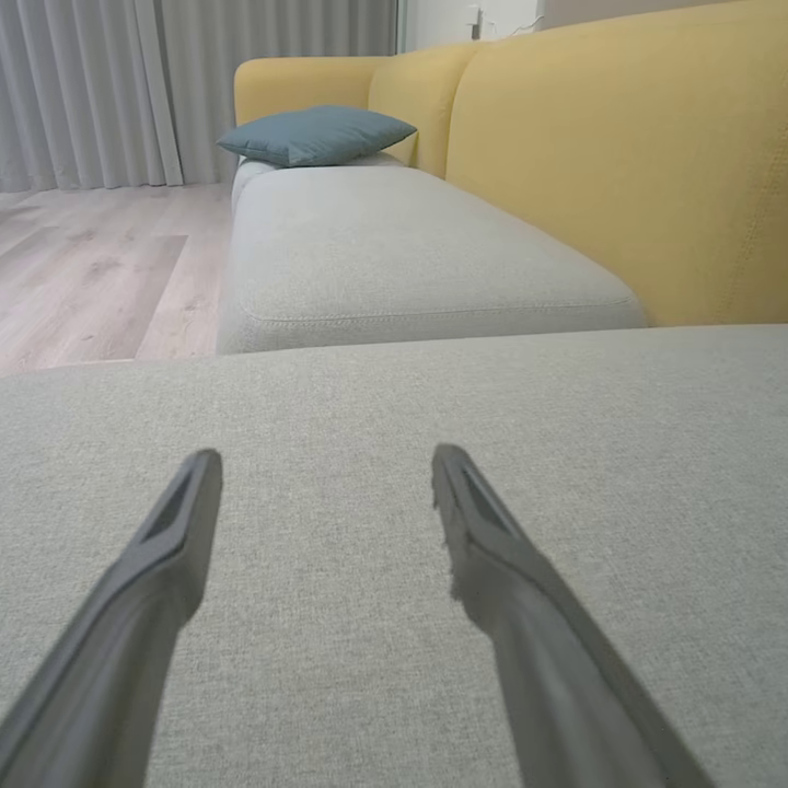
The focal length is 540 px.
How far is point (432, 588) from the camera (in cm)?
24.2
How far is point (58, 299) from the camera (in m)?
1.67
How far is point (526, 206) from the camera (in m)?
1.07
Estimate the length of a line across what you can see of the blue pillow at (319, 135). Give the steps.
Real size ≈ 65.0 cm
Endpoints: (220, 139), (415, 132)
Size in pixels = √((415 − 220)² + (139 − 132)²) = 195 px
